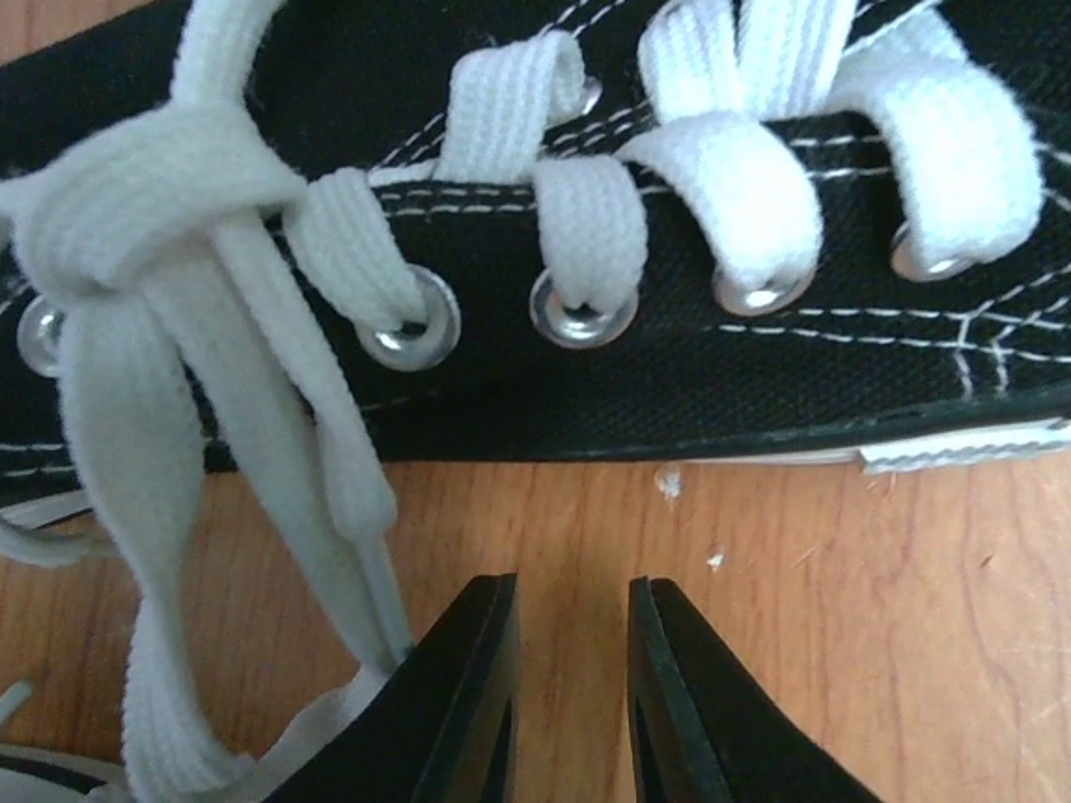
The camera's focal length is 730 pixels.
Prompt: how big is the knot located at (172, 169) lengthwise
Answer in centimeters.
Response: 2.0 cm

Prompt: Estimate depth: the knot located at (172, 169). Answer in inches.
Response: 2.2 in

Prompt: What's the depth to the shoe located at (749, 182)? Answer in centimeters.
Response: 5.9 cm

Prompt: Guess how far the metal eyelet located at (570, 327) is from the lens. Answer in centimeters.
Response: 6.8 cm

